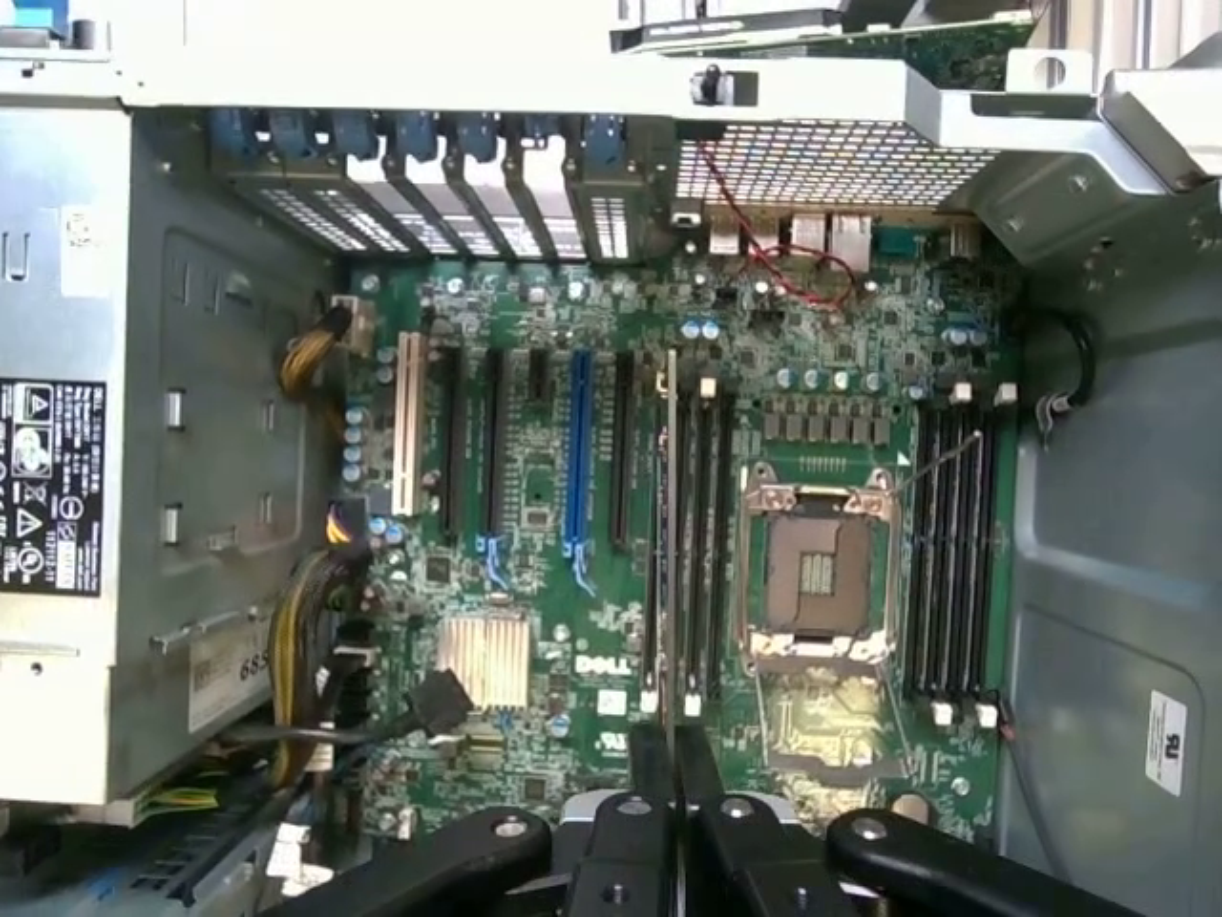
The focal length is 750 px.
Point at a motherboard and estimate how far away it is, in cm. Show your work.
Location: (804, 463)
Opposite edges: (367, 525), (1008, 529)
Size in the image = √((1008 − 367)² + (529 − 525)²) = 641 px
Physical size ≈ 30.6 cm
Depth = focal length × physical size ÷ size in the image = 750 × 30.6 ÷ 641 = 35.8 cm
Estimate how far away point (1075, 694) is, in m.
0.300
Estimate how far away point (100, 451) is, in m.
0.223
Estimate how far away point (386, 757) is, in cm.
37.0
